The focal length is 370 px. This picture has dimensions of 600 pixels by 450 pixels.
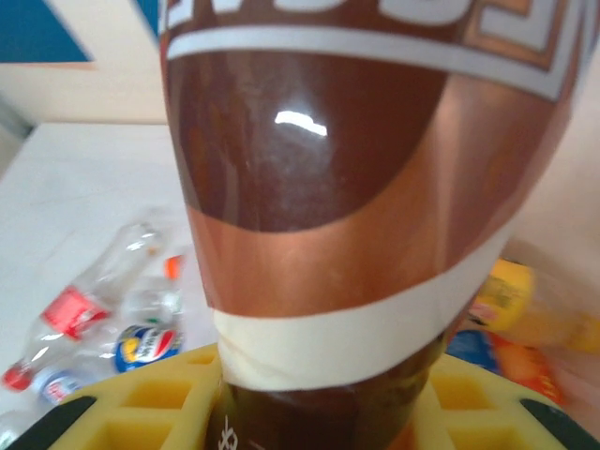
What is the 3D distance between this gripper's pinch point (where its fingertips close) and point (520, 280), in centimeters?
25.0

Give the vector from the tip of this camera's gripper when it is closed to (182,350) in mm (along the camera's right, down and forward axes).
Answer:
(-125, 100, 297)

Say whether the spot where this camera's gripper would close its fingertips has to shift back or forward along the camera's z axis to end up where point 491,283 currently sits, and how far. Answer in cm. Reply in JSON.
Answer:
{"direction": "forward", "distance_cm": 18.1}

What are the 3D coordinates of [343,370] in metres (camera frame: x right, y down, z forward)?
(0.007, 0.021, 0.053)

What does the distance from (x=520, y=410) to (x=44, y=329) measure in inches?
20.24

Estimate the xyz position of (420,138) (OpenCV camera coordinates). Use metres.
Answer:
(0.016, -0.011, 0.048)

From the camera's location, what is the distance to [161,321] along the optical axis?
435 millimetres

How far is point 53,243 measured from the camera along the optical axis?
564mm

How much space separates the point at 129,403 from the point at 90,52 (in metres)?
0.629

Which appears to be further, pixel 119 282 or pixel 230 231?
pixel 119 282

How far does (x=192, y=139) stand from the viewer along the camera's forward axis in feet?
0.184

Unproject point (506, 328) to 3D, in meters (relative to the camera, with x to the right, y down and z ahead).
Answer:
(0.162, 0.081, 0.285)

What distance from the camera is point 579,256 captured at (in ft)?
0.968

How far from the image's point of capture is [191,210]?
0.061 metres

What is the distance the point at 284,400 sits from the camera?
0.056 meters

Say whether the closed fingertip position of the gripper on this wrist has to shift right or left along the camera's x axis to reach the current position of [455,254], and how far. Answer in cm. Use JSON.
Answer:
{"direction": "right", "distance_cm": 2.1}

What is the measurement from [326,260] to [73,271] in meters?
0.588

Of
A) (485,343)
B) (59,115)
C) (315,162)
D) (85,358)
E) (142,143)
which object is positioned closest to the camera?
(315,162)

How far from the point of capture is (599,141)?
0.234 metres

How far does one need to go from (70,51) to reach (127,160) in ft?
0.585

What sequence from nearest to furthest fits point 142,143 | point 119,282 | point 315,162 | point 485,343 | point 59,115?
point 315,162 → point 485,343 → point 119,282 → point 142,143 → point 59,115

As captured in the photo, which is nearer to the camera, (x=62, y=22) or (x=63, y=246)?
(x=62, y=22)

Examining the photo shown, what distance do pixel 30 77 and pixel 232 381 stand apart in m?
0.761

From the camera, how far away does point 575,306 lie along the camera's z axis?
296 mm

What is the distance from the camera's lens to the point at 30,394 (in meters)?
0.452

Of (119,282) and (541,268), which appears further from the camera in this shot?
(119,282)

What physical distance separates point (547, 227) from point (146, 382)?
0.336 metres
